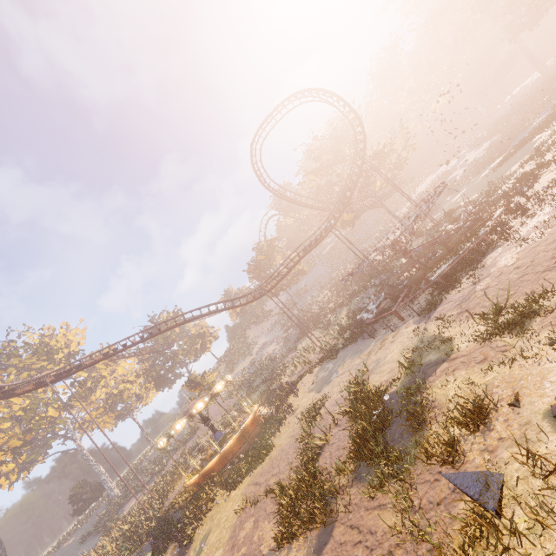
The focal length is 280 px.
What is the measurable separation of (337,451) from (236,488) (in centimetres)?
888

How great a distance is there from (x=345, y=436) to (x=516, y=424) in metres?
6.44

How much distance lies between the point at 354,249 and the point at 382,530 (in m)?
60.2

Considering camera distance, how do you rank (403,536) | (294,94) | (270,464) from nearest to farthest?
(403,536) → (270,464) → (294,94)

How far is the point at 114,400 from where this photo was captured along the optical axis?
2048 inches

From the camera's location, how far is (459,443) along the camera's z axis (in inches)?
231

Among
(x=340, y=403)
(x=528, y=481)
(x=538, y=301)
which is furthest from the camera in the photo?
(x=340, y=403)

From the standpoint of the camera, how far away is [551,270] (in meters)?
9.30

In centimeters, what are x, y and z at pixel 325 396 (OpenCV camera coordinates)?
(272, 682, 1600)

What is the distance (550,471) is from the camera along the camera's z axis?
4387 millimetres

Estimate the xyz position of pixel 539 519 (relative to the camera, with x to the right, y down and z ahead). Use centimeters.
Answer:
(350, 323, 371)

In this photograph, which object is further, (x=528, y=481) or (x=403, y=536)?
(x=403, y=536)

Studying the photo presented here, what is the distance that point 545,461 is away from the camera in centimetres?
463

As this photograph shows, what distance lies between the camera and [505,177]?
82.8 ft

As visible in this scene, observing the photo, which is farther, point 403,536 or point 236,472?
point 236,472

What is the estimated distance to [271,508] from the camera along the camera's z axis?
35.2ft

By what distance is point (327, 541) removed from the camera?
7.06 metres

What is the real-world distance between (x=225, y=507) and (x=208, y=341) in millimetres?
42914

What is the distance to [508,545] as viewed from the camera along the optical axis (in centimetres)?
397

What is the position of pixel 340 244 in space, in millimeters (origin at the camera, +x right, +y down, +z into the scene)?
(17568, -9460, 78625)

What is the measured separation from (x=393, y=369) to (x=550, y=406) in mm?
6907

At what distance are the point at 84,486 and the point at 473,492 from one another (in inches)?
2334

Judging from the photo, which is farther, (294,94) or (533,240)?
(294,94)
